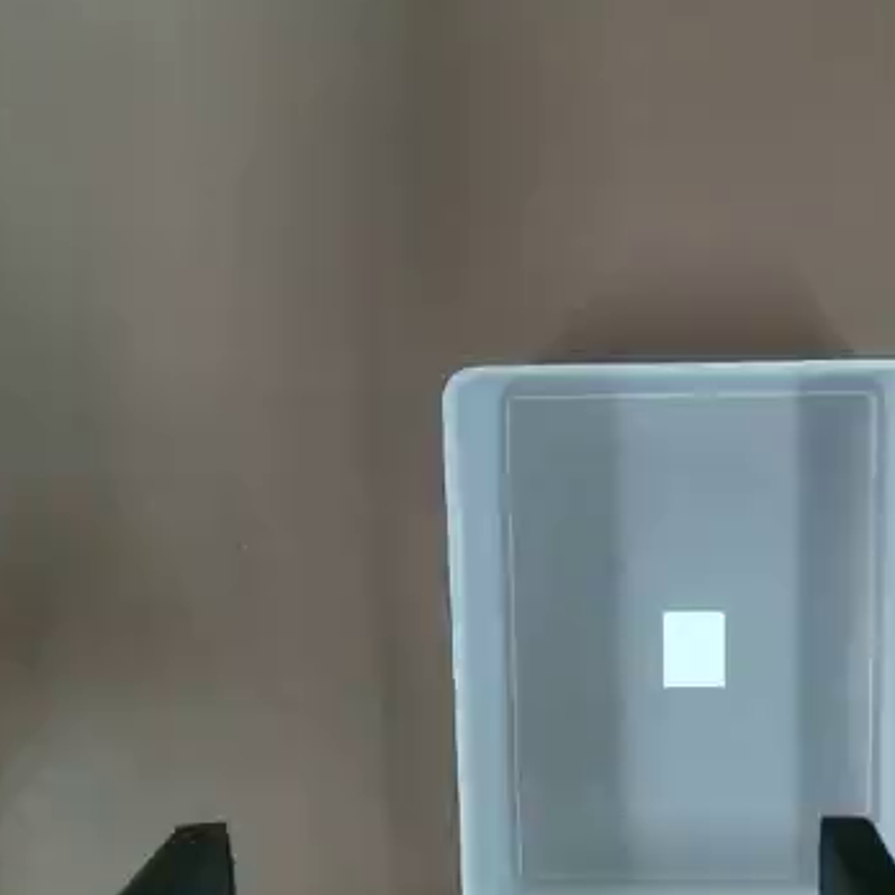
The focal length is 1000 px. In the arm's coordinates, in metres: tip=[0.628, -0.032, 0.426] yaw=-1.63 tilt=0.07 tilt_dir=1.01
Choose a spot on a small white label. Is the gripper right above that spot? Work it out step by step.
Small white label: pixel (693, 633)
Where the gripper would land: (621, 511)
Offset right in the image ≈ 0.040 m
Offset up in the image ≈ -0.072 m
Image right, in the arm's axes = (cos(yaw), sin(yaw)) = (cos(-1.63), sin(-1.63)) = (-0.059, -0.998)
Image up, in the arm's axes = (-sin(yaw), cos(yaw)) = (0.998, -0.059)
Move = offset right * image right + offset up * image up = 0.040 * (-0.059, -0.998) + (-0.072) * (0.998, -0.059) = (-0.074, -0.036) m
Target = tip + move = (0.628, -0.032) + (-0.074, -0.036) = (0.554, -0.068) m
Length of the move = sqrt((-0.074)^2 + (-0.036)^2) = 0.082 m
Lined up (within 0.02 m)? 0.082 >= 0.02, so no
